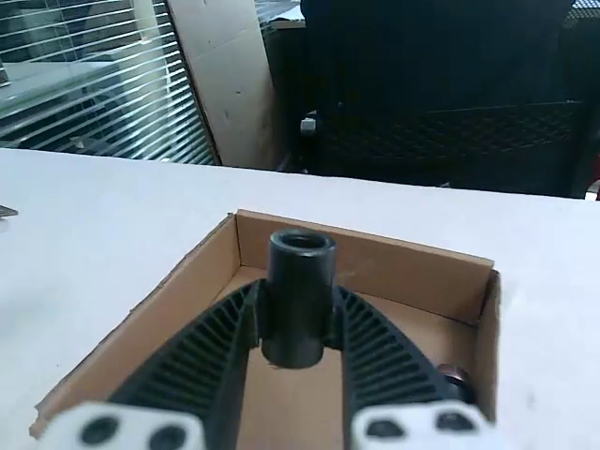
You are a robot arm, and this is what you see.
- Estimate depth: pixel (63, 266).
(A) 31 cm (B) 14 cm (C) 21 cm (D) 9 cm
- A
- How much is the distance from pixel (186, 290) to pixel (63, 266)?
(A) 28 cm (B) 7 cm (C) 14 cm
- C
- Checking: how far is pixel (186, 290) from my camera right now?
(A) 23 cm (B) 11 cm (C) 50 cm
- A
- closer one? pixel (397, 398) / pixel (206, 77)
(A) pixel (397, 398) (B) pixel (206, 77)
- A
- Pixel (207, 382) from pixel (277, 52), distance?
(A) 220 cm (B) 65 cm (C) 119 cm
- C
